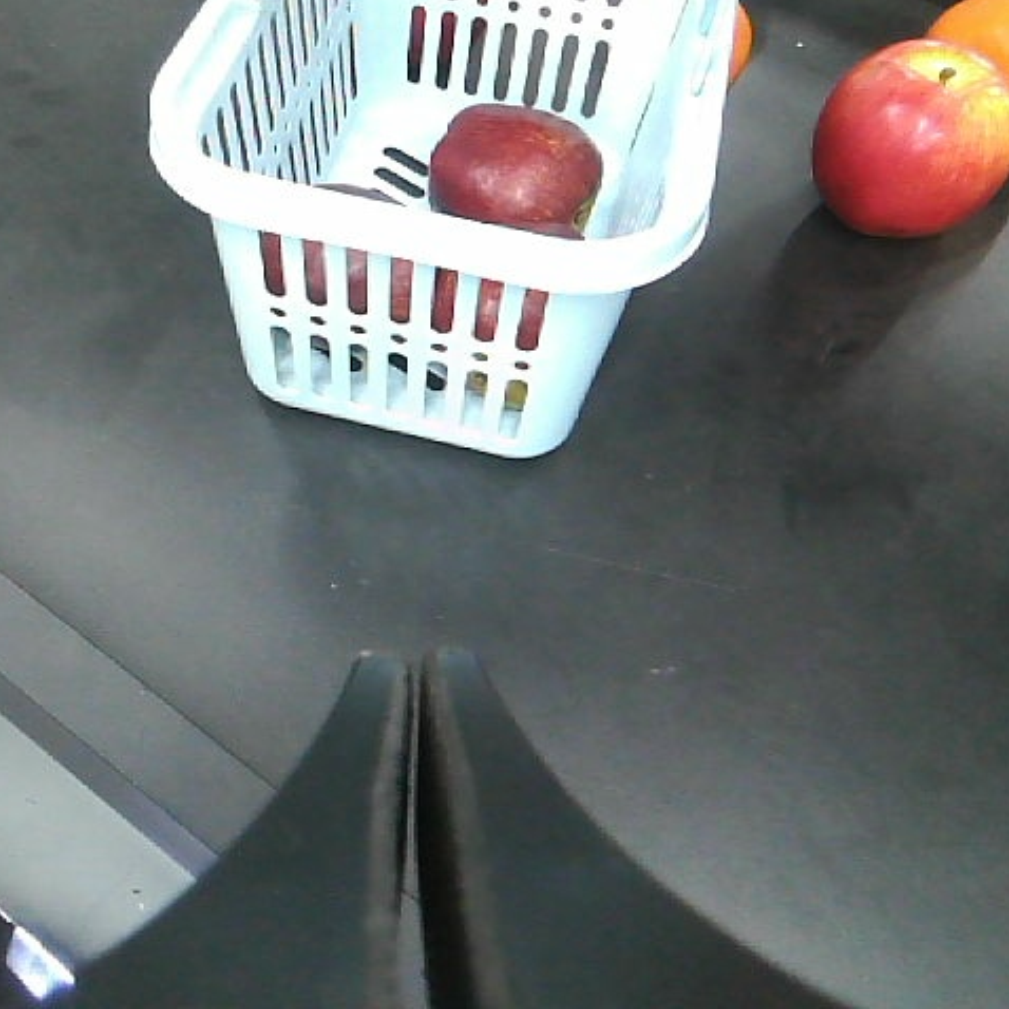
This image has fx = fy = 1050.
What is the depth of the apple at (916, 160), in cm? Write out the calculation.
Physical size ~ 9.8 cm
Endpoints: (916, 39), (916, 235)
Size in the image = 235 - 39 = 196 px
Distance from the camera = focal length * physical size / size in the image = 1050 * 9.8 / 196 = 52.5 cm
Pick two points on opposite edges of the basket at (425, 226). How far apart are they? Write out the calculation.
Physical size ~ 17.1 cm
Endpoints: (214, 226), (703, 226)
Size in the image = 703 - 214 = 489 px
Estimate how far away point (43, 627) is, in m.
0.335
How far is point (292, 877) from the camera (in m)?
0.073
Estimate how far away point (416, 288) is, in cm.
38.3
